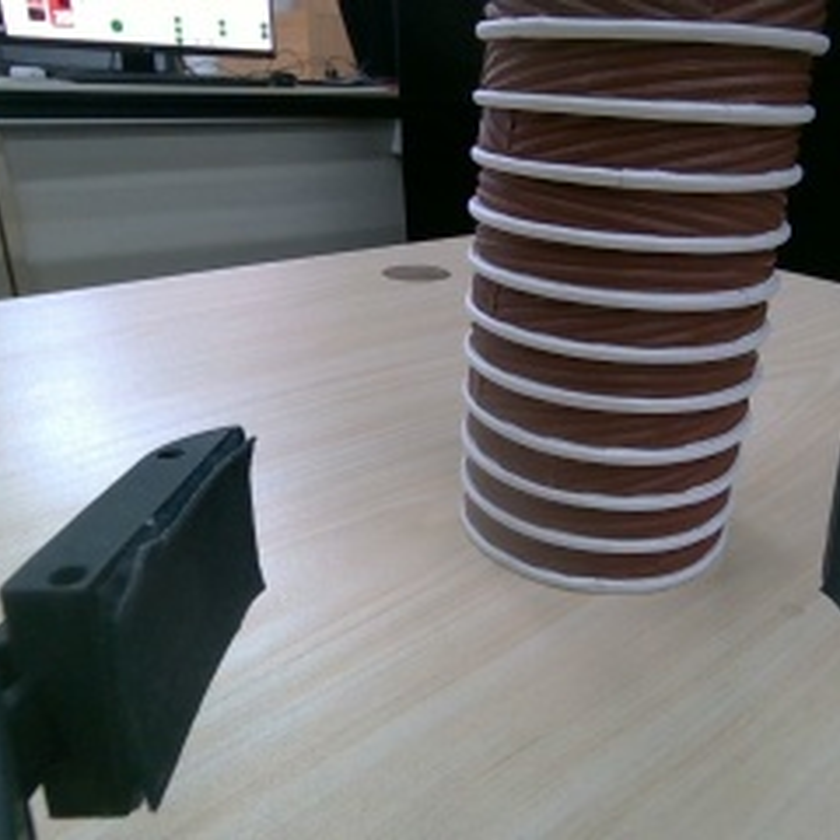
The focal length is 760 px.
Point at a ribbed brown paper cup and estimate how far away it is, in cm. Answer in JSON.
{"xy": [642, 96], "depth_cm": 16.6}
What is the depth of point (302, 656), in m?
0.190
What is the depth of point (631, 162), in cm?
17.1
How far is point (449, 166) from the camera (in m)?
1.455
